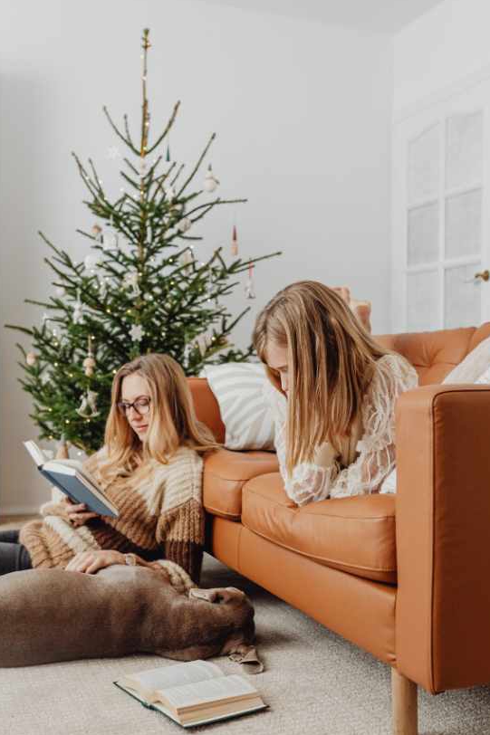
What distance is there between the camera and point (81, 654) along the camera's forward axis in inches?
76.1

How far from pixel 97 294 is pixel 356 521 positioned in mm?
2048

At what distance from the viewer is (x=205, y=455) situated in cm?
259

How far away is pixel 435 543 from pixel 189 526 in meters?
1.01

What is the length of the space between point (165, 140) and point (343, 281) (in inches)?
50.0

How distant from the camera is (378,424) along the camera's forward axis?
1.84 meters

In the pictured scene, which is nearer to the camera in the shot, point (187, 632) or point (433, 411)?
point (433, 411)

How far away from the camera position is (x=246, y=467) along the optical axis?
2.37 m

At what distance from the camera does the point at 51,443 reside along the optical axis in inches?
164

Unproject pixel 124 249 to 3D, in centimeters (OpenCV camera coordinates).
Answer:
(-61, -60, 421)

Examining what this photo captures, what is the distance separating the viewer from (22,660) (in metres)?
1.88

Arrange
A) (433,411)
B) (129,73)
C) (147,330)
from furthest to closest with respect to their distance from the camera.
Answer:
(129,73) → (147,330) → (433,411)

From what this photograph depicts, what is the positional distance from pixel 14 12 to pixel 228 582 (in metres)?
2.97

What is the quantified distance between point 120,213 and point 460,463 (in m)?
2.46

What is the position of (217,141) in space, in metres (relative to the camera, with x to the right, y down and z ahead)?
(-0.15, -1.20, 4.45)

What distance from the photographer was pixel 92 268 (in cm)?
341

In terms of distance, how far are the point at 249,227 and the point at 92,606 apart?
9.74 ft

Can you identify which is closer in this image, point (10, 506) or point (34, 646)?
point (34, 646)

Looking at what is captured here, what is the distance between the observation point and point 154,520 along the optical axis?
233cm

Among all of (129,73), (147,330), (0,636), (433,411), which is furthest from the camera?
(129,73)

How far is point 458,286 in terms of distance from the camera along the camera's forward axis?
4257 mm

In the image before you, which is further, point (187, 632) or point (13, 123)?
point (13, 123)

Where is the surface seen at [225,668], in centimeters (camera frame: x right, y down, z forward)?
(-5, 70, 192)
